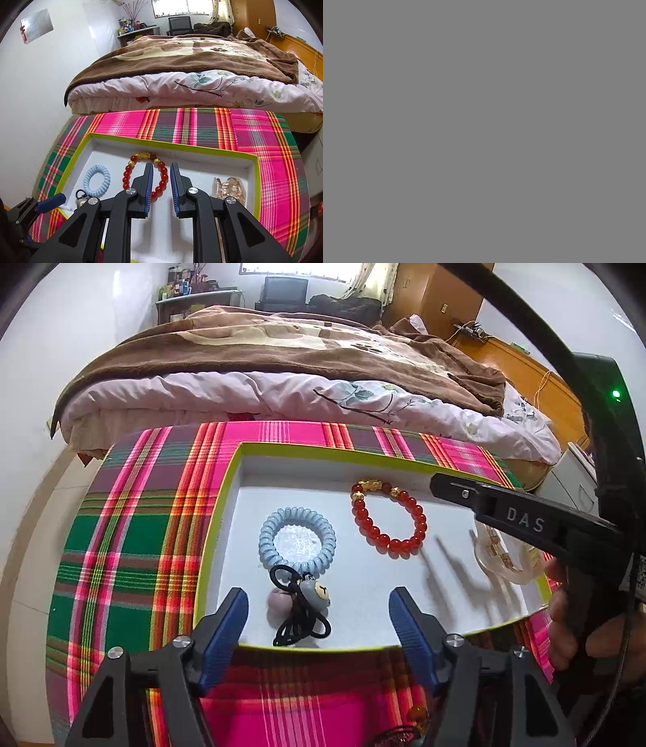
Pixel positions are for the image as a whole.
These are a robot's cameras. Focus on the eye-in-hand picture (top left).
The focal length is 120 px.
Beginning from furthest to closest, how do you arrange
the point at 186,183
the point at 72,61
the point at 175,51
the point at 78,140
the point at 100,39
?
1. the point at 100,39
2. the point at 72,61
3. the point at 175,51
4. the point at 78,140
5. the point at 186,183

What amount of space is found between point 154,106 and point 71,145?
0.376 metres

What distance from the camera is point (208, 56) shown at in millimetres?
572

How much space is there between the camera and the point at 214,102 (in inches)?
16.98

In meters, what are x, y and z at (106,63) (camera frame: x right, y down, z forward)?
(-0.338, -0.455, 0.632)

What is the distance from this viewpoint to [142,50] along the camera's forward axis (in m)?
0.700

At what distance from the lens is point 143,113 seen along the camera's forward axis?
26.0cm

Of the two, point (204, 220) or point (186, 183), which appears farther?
point (186, 183)

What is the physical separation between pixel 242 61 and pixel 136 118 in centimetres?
73.9

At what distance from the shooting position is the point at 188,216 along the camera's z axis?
6.7cm

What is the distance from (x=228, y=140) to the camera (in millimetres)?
182

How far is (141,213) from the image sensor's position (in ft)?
0.213

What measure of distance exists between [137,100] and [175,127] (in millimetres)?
375

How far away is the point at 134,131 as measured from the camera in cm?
23.1

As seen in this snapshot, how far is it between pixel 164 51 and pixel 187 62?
1.029ft

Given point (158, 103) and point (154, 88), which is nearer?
point (154, 88)

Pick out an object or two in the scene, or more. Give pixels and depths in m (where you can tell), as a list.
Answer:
- brown blanket (191, 61): 0.545 m
- plaid cloth (272, 161)
- pale blue spiral hair tie (97, 181)
- bear charm (82, 197): 0.141 m

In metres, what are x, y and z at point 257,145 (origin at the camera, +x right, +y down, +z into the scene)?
(0.163, 0.016, 0.162)
